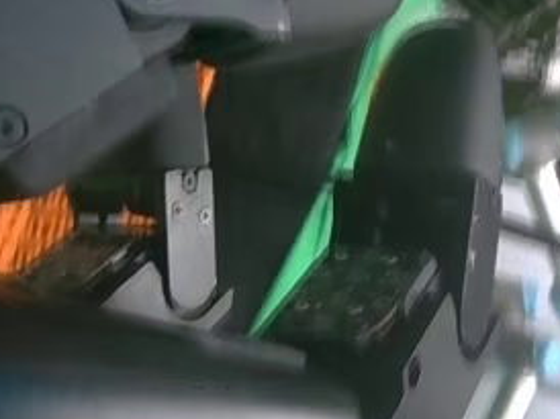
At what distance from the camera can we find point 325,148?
3.397 feet

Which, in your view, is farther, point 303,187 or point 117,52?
point 303,187

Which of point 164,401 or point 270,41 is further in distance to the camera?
point 270,41

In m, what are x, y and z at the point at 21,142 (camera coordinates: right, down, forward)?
(-0.027, -0.007, 0.087)

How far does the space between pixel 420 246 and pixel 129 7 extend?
0.059 metres

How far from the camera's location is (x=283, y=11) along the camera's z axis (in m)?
0.108

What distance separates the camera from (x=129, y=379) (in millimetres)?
71

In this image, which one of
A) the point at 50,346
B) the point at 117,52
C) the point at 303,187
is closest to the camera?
the point at 50,346

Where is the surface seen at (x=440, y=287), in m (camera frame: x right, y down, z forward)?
(0.025, 0.012, 0.121)

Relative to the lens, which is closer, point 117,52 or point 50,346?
point 50,346

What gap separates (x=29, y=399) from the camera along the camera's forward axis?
64mm

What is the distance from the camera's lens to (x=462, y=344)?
0.124 m

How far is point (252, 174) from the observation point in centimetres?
104.4

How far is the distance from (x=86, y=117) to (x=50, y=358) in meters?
0.033

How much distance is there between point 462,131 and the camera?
128 mm

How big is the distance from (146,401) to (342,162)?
1.007m

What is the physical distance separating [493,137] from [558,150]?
5.269 feet

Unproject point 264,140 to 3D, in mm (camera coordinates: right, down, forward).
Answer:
(-18, -91, 1052)

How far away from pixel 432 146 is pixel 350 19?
25mm

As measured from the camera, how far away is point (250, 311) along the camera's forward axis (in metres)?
0.977

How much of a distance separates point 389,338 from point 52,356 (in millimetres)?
55

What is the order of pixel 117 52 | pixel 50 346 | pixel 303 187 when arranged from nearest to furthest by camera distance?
pixel 50 346 → pixel 117 52 → pixel 303 187

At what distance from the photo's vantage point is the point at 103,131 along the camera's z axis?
0.305ft
